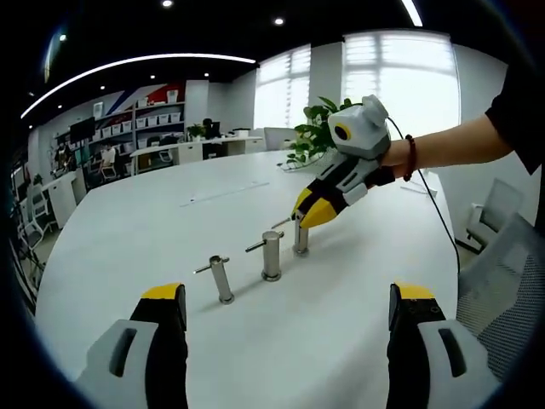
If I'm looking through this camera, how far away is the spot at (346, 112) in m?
0.20 meters.
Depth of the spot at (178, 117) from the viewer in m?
4.01 meters.
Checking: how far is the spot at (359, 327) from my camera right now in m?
0.15 meters.
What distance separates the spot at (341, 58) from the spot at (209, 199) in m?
3.05 meters.
